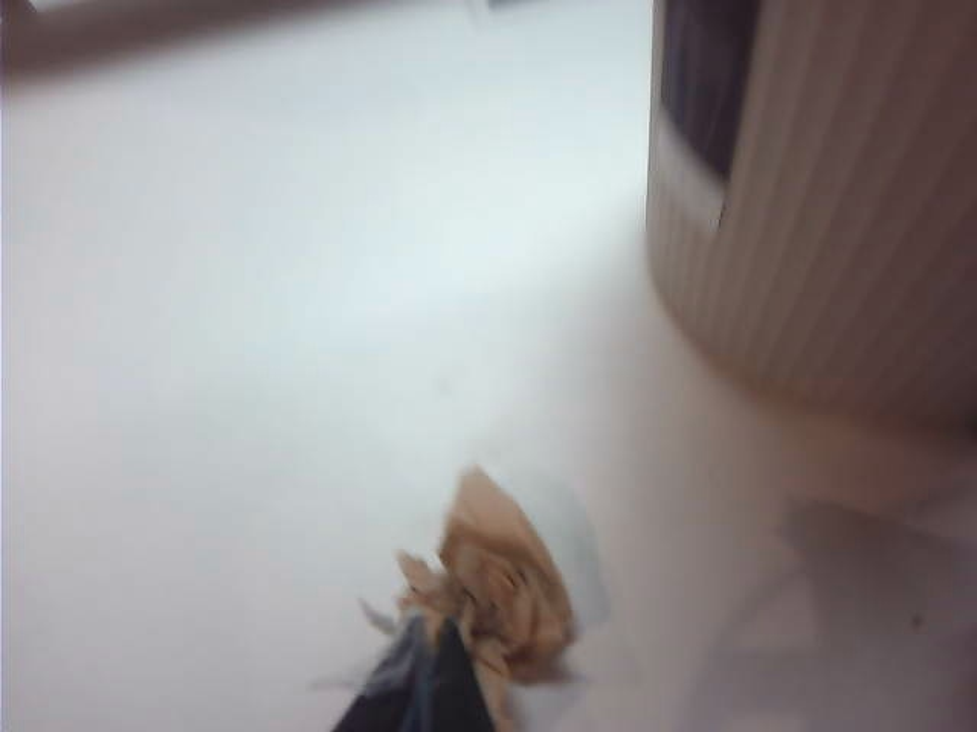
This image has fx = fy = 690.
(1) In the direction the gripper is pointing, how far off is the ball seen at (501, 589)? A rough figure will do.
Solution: The gripper's remaining advance to be level with the ball seen at (501, 589) is 10cm.
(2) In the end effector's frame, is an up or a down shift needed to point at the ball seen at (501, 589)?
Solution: In the tool frame, the vertical direction toward the ball seen at (501, 589) is down.
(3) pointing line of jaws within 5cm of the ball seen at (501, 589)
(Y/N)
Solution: N
